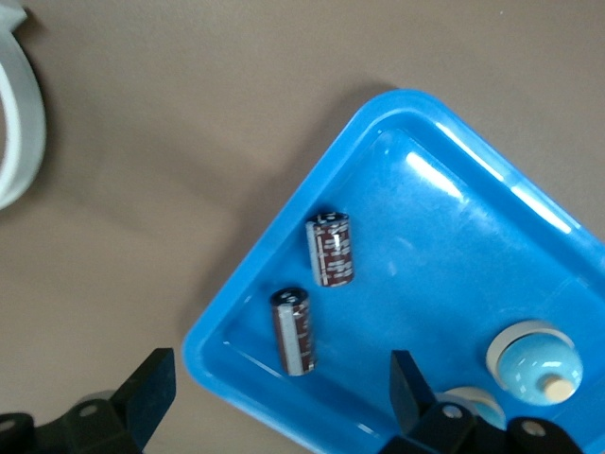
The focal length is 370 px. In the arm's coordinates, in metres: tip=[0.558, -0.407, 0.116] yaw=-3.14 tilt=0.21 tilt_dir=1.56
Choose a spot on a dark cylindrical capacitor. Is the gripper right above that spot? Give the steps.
Dark cylindrical capacitor: pixel (288, 302)
Where the gripper would land: (291, 267)
Gap right in the picture ≈ -0.002 m
Gap up in the picture ≈ -0.018 m
Picture right, in the arm's axes = (cos(yaw), sin(yaw)) = (cos(-3.14), sin(-3.14)) = (-1.000, -0.002)
Picture up, in the arm's axes = (-sin(yaw), cos(yaw)) = (0.002, -1.000)
Move = gap right * picture right + gap up * picture up = -0.002 * (-1.000, -0.002) + (-0.018) * (0.002, -1.000) = (0.002, 0.018) m
Target = tip + move = (0.558, -0.407) + (0.002, 0.018) = (0.560, -0.389) m
Distance to move = sqrt(0.002^2 + 0.018^2) = 0.018 m
Lined up (within 0.02 m)? 0.018 < 0.02, so yes
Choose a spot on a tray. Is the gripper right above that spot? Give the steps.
Tray: pixel (465, 253)
Where the gripper would land: (291, 267)
Gap right in the picture ≈ 0.129 m
Gap up in the picture ≈ 0.011 m
Picture right, in the arm's axes = (cos(yaw), sin(yaw)) = (cos(-3.14), sin(-3.14)) = (-1.000, -0.002)
Picture up, in the arm's axes = (-sin(yaw), cos(yaw)) = (0.002, -1.000)
Move = gap right * picture right + gap up * picture up = 0.129 * (-1.000, -0.002) + 0.011 * (0.002, -1.000) = (-0.129, -0.011) m
Target = tip + move = (0.558, -0.407) + (-0.129, -0.011) = (0.429, -0.418) m
Distance to move = sqrt((-0.129)^2 + (-0.011)^2) = 0.129 m
Lined up (within 0.02 m)? 0.129 >= 0.02, so no
